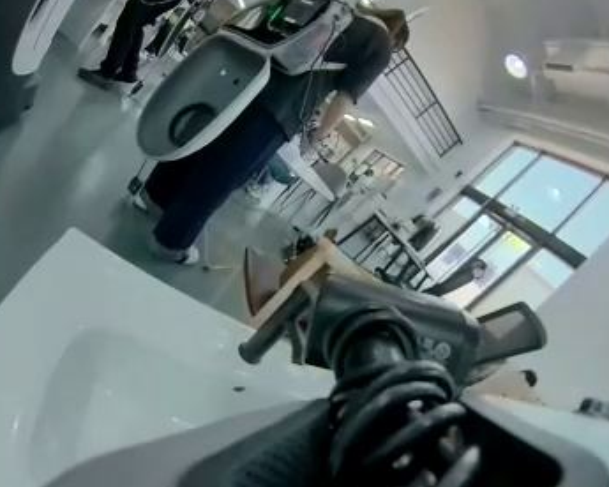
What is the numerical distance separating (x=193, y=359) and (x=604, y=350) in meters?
4.308

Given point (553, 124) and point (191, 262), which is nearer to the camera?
point (191, 262)

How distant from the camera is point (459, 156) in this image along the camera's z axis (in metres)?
5.747

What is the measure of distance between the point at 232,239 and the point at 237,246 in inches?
2.84

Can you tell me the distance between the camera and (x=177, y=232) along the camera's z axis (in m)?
1.095

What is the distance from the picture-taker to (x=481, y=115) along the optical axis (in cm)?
557.4

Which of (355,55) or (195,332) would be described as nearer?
(195,332)

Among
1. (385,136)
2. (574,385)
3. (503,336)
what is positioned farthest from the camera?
(385,136)

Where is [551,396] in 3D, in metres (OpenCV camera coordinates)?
(3.087, 2.006, 2.133)

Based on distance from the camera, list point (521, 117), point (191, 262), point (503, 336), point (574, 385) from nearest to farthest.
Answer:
1. point (503, 336)
2. point (191, 262)
3. point (574, 385)
4. point (521, 117)

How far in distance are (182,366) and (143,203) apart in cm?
122.1

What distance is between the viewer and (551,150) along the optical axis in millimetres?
3910

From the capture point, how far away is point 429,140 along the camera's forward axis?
5.959m

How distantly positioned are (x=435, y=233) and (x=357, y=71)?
488.5 centimetres

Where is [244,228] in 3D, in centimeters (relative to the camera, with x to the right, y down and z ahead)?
(-48.3, -12.2, 221.9)

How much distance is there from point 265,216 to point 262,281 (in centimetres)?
193.4

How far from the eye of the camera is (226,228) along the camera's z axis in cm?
199.4

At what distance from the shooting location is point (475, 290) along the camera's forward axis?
13.496 feet

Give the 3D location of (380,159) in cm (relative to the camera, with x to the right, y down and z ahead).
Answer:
(182.6, -215.5, 643.2)

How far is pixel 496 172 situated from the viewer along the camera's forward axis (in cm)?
498.0

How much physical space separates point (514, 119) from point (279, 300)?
22.579 ft

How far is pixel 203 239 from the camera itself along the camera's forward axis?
5.432 feet

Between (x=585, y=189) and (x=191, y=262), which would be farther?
(x=585, y=189)
